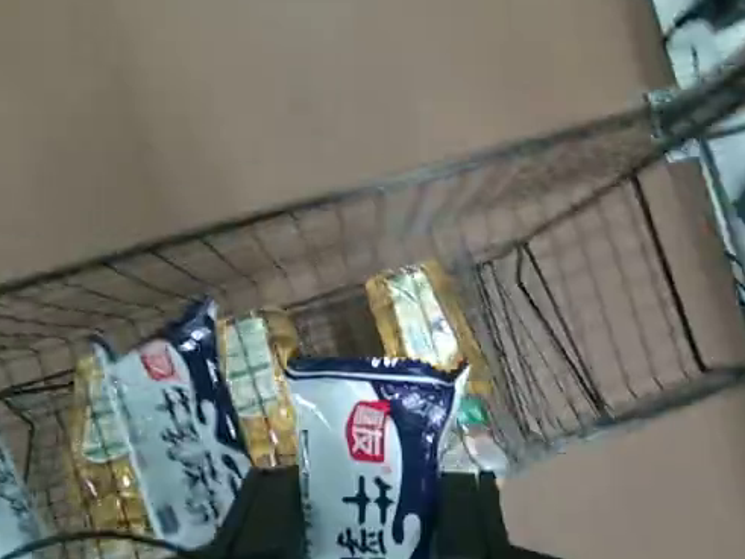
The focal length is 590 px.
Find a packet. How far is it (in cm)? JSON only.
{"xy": [170, 398], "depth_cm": 21.6}
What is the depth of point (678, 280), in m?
0.639
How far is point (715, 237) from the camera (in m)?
0.646
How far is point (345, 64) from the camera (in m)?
0.609
